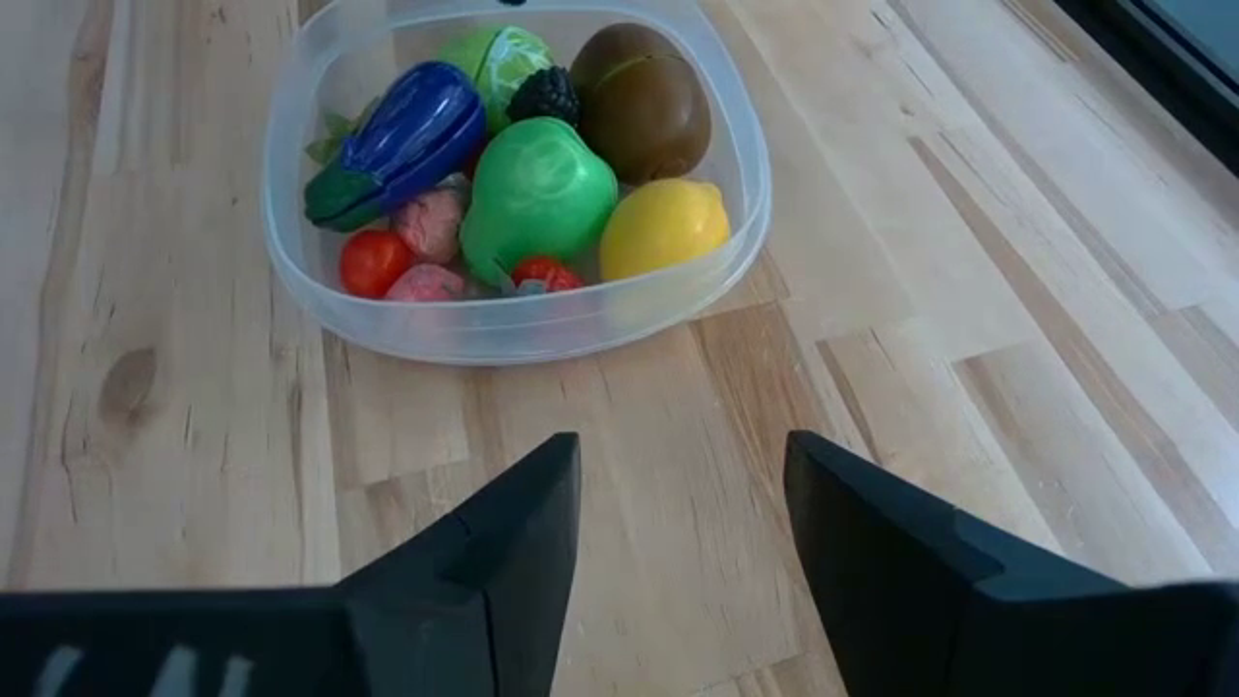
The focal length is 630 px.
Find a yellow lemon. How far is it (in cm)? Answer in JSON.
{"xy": [668, 225], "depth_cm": 20.6}
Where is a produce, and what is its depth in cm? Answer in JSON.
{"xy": [634, 78], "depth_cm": 22.8}
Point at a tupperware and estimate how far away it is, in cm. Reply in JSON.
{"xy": [368, 37], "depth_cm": 25.2}
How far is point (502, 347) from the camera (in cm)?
20.8
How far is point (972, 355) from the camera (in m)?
0.236
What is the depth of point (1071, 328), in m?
0.244
